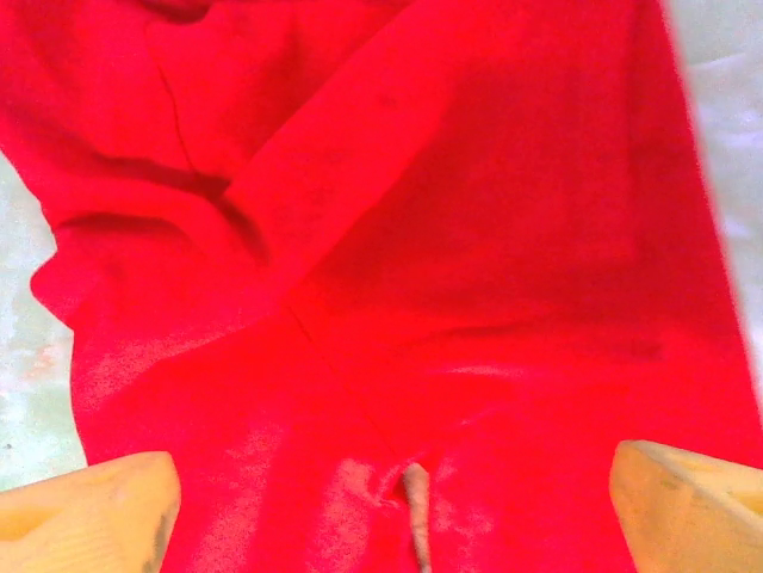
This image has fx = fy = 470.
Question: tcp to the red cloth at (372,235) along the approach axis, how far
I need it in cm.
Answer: 8.7 cm along the approach axis.

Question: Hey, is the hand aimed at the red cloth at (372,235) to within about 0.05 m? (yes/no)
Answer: Yes

